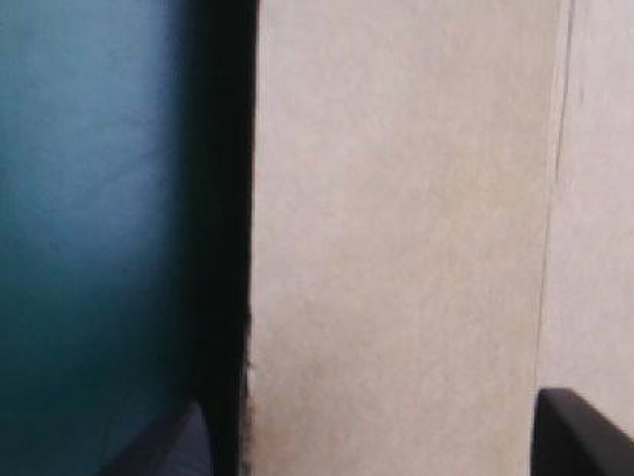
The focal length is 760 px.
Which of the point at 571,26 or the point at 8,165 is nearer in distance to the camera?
the point at 8,165

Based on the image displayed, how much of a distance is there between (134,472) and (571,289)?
0.15 meters

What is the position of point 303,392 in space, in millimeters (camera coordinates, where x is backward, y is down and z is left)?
(-160, 33, 3)

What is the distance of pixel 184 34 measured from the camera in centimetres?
16.2

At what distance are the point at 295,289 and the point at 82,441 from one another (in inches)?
2.12

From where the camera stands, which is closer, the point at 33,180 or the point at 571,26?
the point at 33,180

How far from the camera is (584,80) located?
208mm

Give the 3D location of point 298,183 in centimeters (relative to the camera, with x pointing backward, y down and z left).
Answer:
(-15.3, -1.1, 0.4)

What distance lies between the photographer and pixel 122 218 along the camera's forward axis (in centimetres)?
16.0

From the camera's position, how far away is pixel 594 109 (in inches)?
8.30

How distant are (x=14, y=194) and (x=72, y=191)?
0.01 m

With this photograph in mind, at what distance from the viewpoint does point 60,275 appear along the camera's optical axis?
15.6cm

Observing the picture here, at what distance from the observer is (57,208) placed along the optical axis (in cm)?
15.4

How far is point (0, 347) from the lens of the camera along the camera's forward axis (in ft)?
0.50

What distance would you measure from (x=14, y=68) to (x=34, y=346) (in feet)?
0.18

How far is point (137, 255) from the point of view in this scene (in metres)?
0.16

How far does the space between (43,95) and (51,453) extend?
0.07 meters

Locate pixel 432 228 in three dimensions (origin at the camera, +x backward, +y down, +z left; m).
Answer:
(-0.177, -0.002, -0.027)

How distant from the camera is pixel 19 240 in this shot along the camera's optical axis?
0.15 m

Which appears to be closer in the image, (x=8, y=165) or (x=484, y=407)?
(x=8, y=165)

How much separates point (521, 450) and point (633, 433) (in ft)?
0.16
